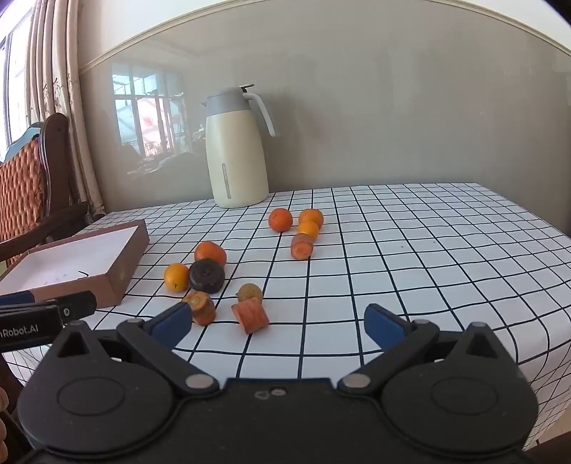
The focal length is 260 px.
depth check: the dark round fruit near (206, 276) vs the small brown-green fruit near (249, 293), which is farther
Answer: the dark round fruit
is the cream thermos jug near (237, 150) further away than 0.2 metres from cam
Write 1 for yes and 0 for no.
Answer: 1
